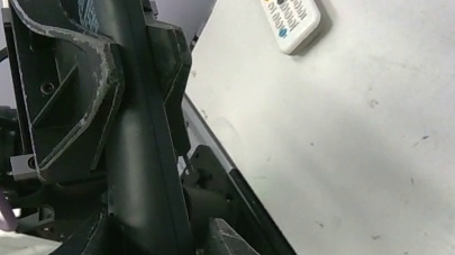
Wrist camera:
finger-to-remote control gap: 32.6 centimeters
